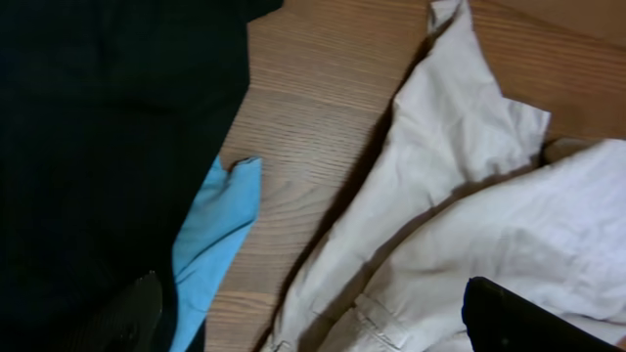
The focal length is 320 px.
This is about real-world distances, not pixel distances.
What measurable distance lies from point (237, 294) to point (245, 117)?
0.602 ft

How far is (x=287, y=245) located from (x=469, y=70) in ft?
0.922

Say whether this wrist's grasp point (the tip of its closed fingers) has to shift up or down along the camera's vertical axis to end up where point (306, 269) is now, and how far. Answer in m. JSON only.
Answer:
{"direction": "down", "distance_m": 0.066}

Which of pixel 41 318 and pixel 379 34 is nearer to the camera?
pixel 41 318

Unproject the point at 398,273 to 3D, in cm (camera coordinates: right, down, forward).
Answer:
(8.7, 10.0, 33.0)

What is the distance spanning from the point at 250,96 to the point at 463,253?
0.949ft

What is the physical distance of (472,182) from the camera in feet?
1.232

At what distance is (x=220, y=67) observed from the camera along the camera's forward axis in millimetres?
307

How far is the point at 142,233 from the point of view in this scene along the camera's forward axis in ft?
0.939

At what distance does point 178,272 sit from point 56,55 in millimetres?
216

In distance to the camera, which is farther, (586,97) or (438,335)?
(586,97)

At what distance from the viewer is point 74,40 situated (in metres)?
0.267

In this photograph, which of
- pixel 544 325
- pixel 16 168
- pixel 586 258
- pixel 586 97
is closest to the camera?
pixel 544 325

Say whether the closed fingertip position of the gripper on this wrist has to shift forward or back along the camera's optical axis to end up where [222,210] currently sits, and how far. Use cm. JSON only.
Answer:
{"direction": "forward", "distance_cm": 21.9}

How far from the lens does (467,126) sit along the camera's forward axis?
36.9 cm

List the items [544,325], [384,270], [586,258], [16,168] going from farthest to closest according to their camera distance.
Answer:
[586,258], [384,270], [16,168], [544,325]

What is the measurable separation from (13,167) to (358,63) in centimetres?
33.2

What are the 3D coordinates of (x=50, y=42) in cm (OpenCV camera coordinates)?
(-22.0, -11.2, 26.1)

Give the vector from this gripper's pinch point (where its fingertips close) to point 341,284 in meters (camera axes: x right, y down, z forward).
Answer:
(0.031, 0.086, 0.258)

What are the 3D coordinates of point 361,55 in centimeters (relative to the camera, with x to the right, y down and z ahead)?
(5.1, -13.5, 35.1)

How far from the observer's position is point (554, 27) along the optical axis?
1.355 ft

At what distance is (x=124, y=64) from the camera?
0.281 m

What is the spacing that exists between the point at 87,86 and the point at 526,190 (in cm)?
45.8

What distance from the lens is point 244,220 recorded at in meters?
0.322

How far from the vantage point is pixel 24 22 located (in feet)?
0.834

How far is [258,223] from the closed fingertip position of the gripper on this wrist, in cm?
24.5
